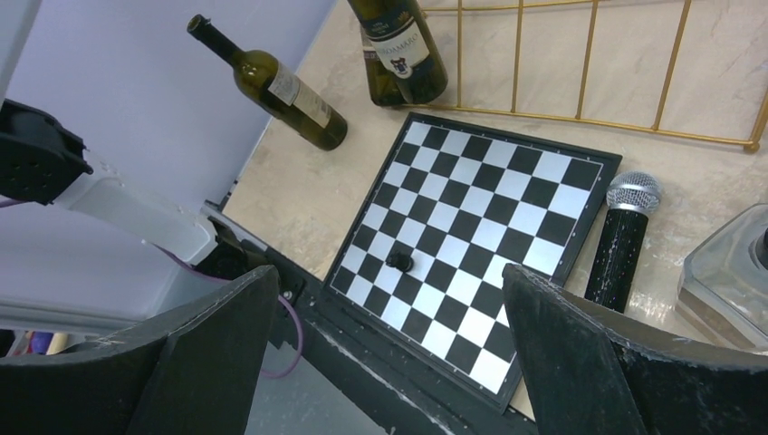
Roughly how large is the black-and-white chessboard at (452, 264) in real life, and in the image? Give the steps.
Real span ~ 30.9 cm
Edges: (412, 350), (513, 134)
Apparent span = sqrt((513 - 412)**2 + (350 - 134)**2) = 238 px
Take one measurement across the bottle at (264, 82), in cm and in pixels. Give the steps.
Real span ~ 7.0 cm
Edges: (251, 99), (281, 62)
Apparent span = sqrt((281 - 251)**2 + (99 - 62)**2) = 48 px
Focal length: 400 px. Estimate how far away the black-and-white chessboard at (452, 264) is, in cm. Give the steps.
Distance from the camera = focal length * real span / apparent span = 400 * 30.9 / 238 = 51.9 cm
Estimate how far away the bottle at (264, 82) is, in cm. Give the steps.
Distance from the camera = focal length * real span / apparent span = 400 * 7.0 / 48 = 58.3 cm
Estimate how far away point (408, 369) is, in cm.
50.7
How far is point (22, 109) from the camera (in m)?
0.405
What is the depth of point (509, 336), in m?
0.442
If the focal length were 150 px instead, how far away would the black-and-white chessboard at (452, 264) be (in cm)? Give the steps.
Distance from the camera = focal length * real span / apparent span = 150 * 30.9 / 238 = 19.5 cm
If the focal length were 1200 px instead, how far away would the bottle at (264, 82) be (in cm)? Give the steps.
Distance from the camera = focal length * real span / apparent span = 1200 * 7.0 / 48 = 175.0 cm
